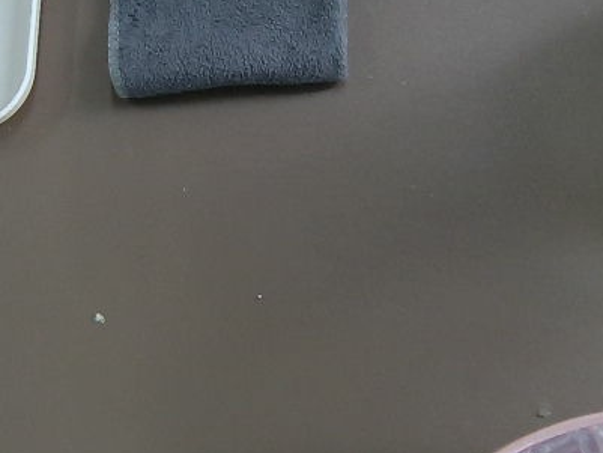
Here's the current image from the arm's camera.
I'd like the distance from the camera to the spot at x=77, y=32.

approximately 0.378m

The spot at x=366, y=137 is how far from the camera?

approximately 0.354m

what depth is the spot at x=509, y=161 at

approximately 0.346m

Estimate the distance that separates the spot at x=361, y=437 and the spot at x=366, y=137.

approximately 0.147m

